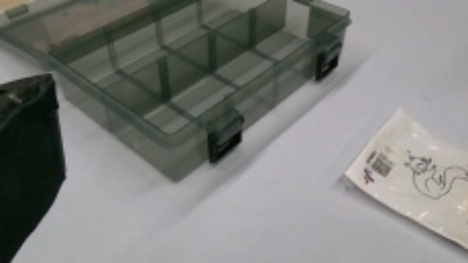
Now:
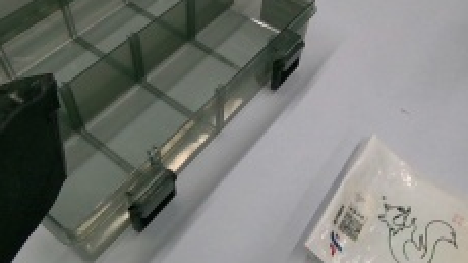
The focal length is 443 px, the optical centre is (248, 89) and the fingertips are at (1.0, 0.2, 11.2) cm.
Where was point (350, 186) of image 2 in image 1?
[381, 139]
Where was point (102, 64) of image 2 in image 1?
[183, 62]
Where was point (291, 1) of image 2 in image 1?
[331, 17]
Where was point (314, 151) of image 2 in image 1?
[351, 122]
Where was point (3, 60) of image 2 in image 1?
[112, 54]
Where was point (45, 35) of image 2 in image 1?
[142, 41]
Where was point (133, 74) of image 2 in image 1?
[207, 68]
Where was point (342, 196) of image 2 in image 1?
[374, 145]
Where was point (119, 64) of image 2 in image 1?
[196, 62]
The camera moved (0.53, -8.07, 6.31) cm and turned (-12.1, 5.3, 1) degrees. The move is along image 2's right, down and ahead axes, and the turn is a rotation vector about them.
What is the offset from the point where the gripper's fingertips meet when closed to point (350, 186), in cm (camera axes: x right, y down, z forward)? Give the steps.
Same point in image 1: (381, 139)
Lens distortion: small
With the camera's turn undone = (381, 139) rotated by (12.1, -5.3, -1) degrees = (337, 43)
Disparity in y = 43 - 186 = -143 px
Pixels from centre = 43 - 89 = -46 px
Depth = (focal length · move down - pixels from centre · move ahead) / disparity = (443 · (-8.07) - (-46) · 6.31) / (-143) = (-3575.01 - (-290.26)) / (-143) = -3284.75 / (-143) = 23.0 cm
Right of the camera = (x - centre x) · depth / focal length = (350 - 248) · 23.0 / 443 = 5.3 cm
Down from the camera = (y - centre y) · depth / focal length = (186 - 89) · 23.0 / 443 = 5.0 cm
From the fingertips = (right, down, depth) - fingertips = (5.3, 5.0, 23.0) - (1.0, 0.2, 11.2) = (4.3, 4.8, 11.8) cm
Between the fingers? no
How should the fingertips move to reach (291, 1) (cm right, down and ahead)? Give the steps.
Same point in image 1: (331, 17)
Lens distortion: small
With the camera's turn undone = (331, 17) rotated by (12.1, -5.3, -1) degrees = (291, -84)
Disparity in y = -84 - 1 = -85 px
Pixels from centre = -84 - 89 = -173 px
Depth = (focal length · move down - pixels from centre · move ahead) / disparity = (443 · (-8.07) - (-173) · 6.31) / (-85) = (-3575.01 - (-1091.63)) / (-85) = -2483.38 / (-85) = 29.2 cm
Right of the camera = (x - centre x) · depth / focal length = (291 - 248) · 29.2 / 443 = 2.8 cm
Down from the camera = (y - centre y) · depth / focal length = (1 - 89) · 29.2 / 443 = -5.8 cm
From the fingertips = (right, down, depth) - fingertips = (2.8, -5.8, 29.2) - (1.0, 0.2, 11.2) = (1.8, -6.0, 18.0) cm
Between the fingers? no
